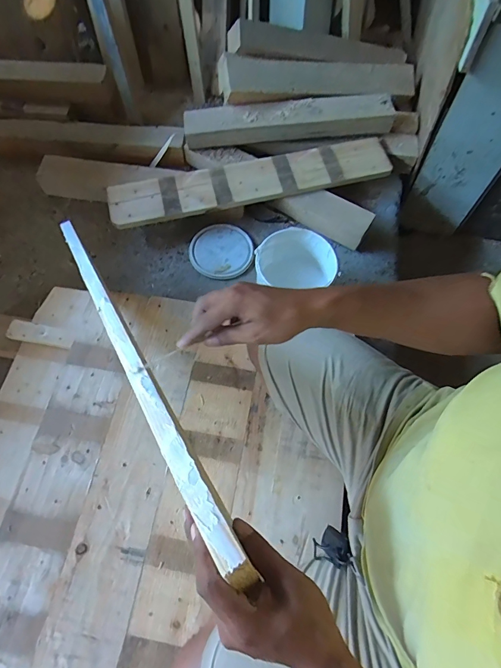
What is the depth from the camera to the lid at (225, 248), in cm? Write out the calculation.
Edge pixels: (188, 252), (254, 252)
Physical size parallel to the image plane ≈ 18.5 cm
Apparent size = 254 − 188 = 66 px
Focal length ≈ 370 px
Distance from the camera = focal length × physical size ÷ apparent size = 370 × 18.5 ÷ 66 = 103.7 cm
